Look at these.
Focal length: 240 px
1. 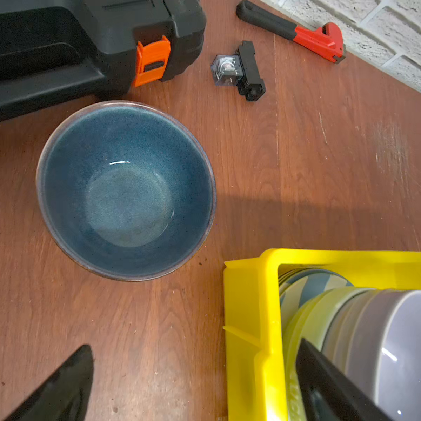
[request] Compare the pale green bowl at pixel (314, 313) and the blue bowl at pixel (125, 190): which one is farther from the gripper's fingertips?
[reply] blue bowl
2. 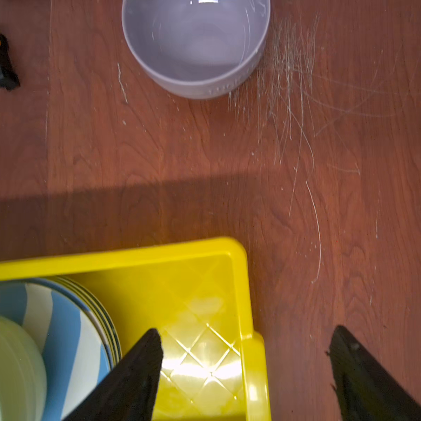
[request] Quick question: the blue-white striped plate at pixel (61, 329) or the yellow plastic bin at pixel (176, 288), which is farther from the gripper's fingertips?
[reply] blue-white striped plate
